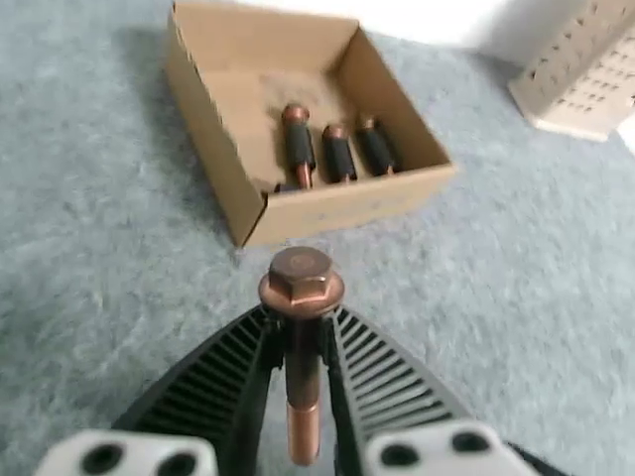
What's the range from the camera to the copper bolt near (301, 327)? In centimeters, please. 10.9cm or so.
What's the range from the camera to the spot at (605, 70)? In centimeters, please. 47.5cm or so.
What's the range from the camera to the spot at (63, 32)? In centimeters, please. 30.1cm or so.
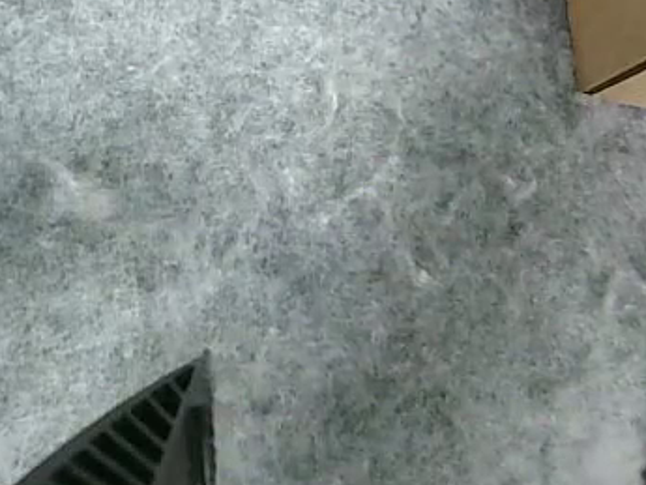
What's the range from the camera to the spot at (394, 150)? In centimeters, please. 21.8cm or so.
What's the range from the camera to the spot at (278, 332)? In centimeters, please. 19.3cm or so.
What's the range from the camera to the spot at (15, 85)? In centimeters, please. 18.0cm or so.
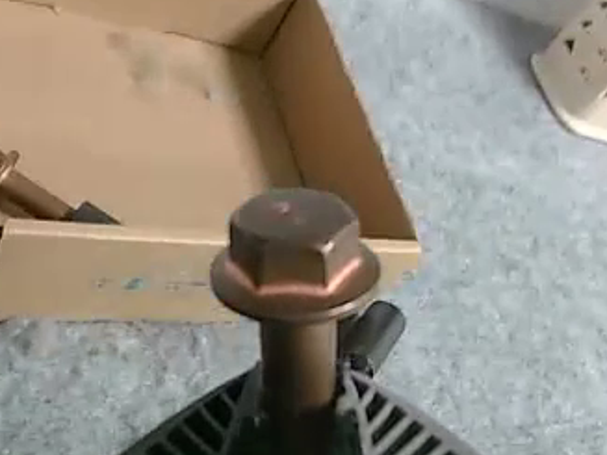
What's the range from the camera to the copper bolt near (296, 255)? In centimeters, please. 10.1cm or so.
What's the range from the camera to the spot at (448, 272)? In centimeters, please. 40.2cm or so.
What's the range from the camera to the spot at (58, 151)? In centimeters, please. 31.6cm or so.
